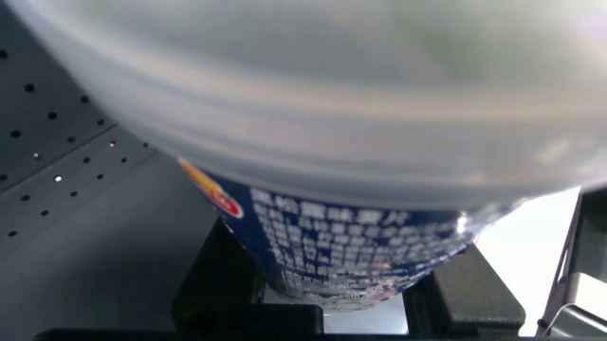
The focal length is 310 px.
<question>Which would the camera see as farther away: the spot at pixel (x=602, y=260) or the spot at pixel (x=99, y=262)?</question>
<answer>spot at pixel (x=602, y=260)</answer>
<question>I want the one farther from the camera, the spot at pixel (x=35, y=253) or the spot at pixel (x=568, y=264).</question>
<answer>spot at pixel (x=568, y=264)</answer>
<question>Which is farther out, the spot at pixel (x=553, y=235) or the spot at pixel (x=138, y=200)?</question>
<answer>spot at pixel (x=553, y=235)</answer>
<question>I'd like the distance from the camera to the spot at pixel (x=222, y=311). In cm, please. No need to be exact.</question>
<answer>7</answer>
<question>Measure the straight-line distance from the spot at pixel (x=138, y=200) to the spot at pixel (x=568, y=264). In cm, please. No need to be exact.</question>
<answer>54</answer>
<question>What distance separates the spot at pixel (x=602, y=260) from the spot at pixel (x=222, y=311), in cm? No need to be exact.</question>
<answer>56</answer>
